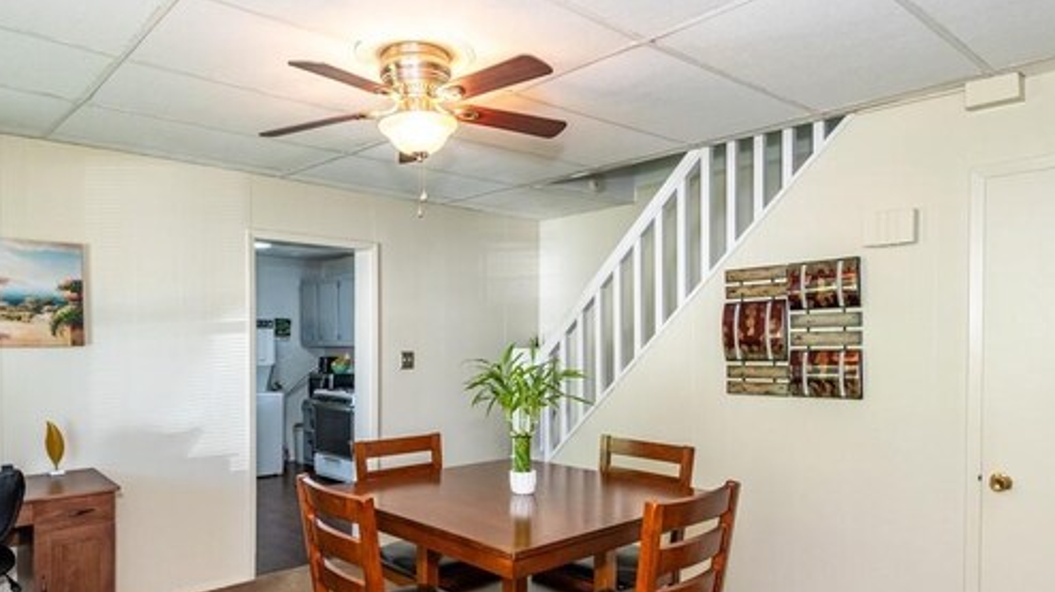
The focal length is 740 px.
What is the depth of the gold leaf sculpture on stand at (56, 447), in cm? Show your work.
Edges: (55, 422), (55, 475)
Real size ~ 24.9 cm
Size in pixels = 475 - 422 = 53 px
Distance = focal length * real size / size in pixels = 740 * 24.9 / 53 = 347.7 cm
